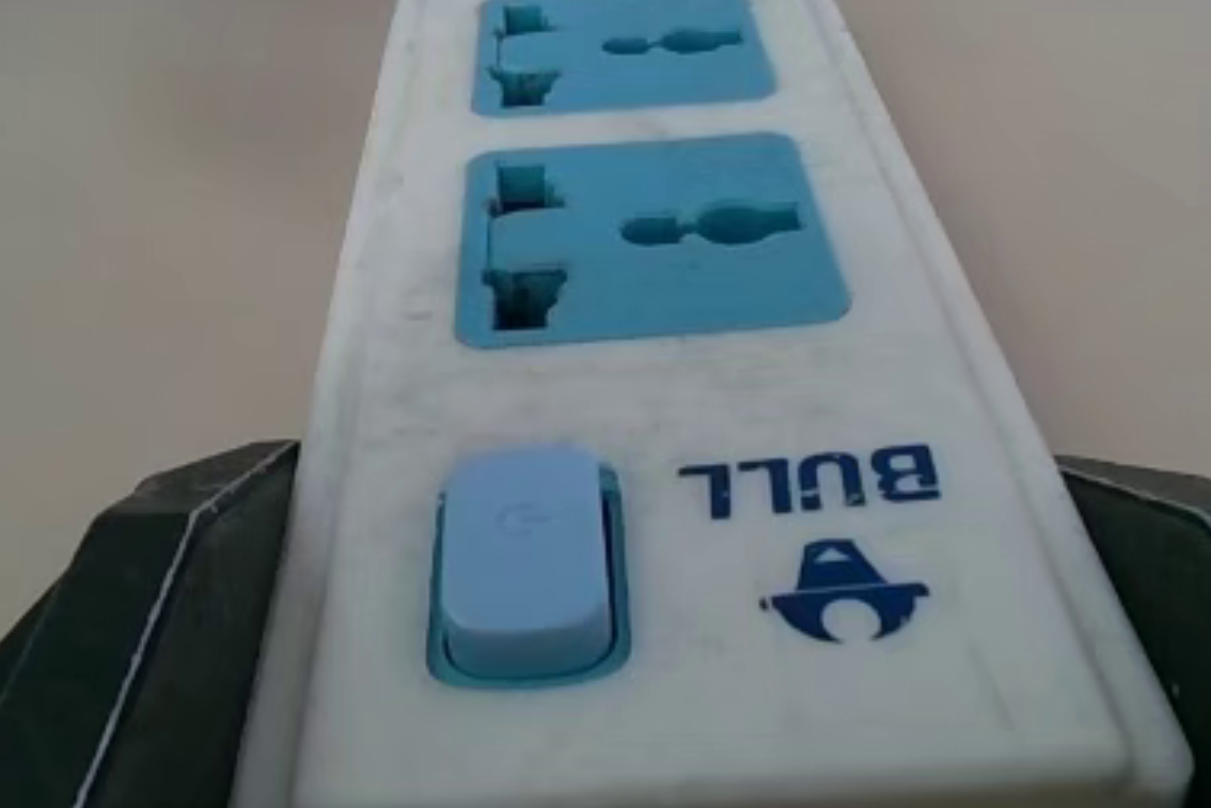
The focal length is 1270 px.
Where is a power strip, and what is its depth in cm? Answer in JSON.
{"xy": [706, 690], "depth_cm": 7.4}
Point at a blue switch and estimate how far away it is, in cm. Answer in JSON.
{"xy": [530, 581], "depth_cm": 7.6}
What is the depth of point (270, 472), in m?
0.087
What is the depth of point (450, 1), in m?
0.158
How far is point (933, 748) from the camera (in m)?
0.070
